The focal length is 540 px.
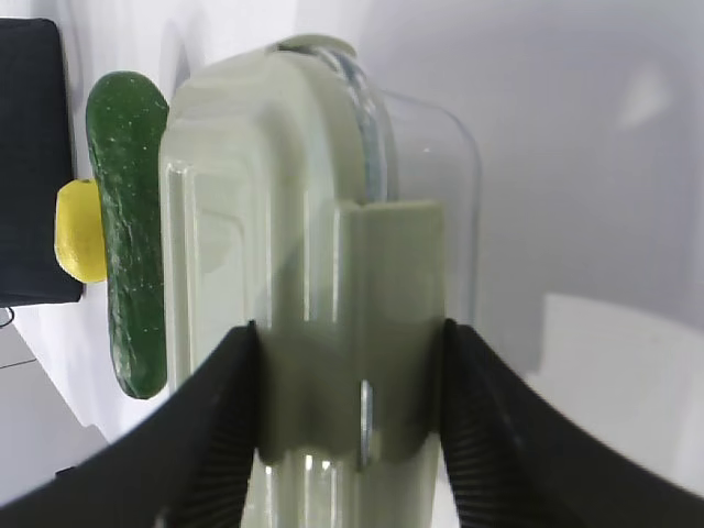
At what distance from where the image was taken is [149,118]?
259 mm

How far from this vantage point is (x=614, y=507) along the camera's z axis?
58 mm

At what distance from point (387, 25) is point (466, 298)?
0.285ft

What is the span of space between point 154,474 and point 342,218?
0.144 feet

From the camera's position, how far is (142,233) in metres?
0.270

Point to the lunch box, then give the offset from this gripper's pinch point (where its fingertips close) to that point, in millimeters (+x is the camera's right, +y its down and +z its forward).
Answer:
(298,220), offset (-9, -30, -27)

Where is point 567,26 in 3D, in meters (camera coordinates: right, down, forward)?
(0.049, -0.050, 0.126)

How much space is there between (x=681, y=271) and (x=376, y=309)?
7.0cm

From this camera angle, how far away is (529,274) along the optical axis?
0.142 metres

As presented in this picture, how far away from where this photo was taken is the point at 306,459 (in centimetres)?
9.7

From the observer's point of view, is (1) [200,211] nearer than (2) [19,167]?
Yes

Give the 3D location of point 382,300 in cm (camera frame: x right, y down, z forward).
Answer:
(0.5, 0.9, 8.9)

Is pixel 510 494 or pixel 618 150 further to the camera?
pixel 618 150

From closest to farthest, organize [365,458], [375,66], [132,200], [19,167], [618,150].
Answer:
[365,458], [618,150], [375,66], [132,200], [19,167]

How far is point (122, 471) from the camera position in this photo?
0.067 meters

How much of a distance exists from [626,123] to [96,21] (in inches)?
14.08

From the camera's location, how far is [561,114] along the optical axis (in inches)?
5.10

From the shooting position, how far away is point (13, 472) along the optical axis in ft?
3.373
